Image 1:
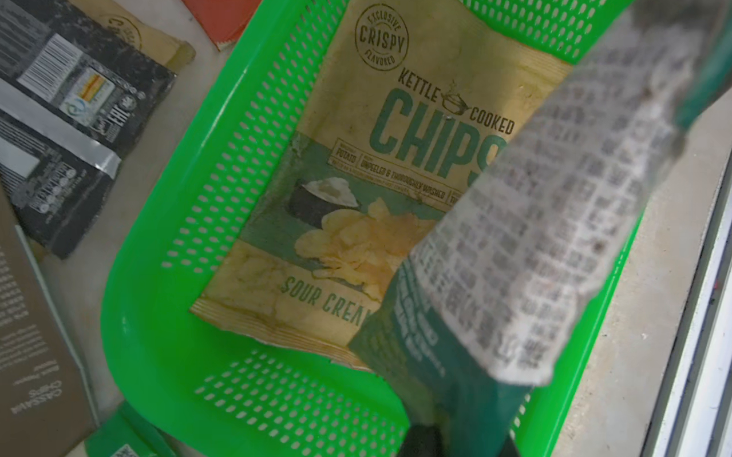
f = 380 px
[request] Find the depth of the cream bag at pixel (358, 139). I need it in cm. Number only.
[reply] 30.9
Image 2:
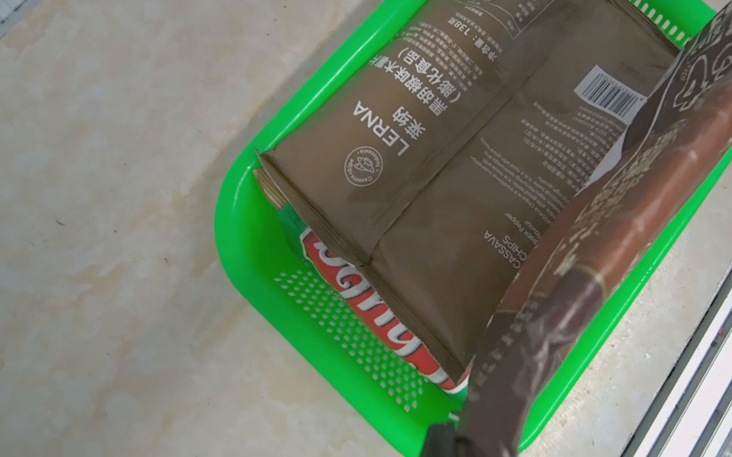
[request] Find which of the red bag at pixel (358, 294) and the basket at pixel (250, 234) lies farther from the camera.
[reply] basket
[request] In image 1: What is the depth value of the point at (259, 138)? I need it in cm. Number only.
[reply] 27.9
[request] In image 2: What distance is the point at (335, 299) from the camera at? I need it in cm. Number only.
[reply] 29.5
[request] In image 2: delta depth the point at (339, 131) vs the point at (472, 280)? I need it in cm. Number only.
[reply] 3.6
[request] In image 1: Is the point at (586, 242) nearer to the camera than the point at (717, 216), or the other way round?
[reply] point at (586, 242)
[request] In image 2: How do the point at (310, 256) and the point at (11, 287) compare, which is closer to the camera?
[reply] point at (310, 256)
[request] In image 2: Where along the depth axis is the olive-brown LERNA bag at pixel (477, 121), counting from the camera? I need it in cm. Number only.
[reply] 24.4
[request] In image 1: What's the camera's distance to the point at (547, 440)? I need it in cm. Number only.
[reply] 19.8
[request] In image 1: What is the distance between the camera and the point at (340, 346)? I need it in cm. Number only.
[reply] 27.1
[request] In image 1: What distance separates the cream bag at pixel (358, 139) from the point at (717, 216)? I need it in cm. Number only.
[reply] 30.5
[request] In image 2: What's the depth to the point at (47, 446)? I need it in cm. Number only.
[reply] 38.3
